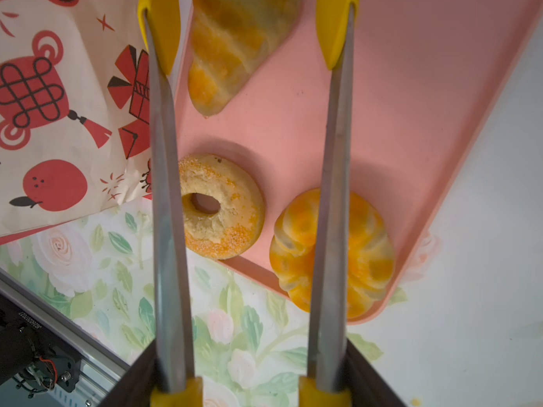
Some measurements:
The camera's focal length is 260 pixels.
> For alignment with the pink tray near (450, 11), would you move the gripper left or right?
right
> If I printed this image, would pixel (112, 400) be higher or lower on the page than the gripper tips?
lower
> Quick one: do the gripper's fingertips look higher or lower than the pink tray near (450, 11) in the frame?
lower
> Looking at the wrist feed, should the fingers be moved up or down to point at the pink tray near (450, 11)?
up
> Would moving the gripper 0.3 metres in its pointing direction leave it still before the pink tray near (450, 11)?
nope
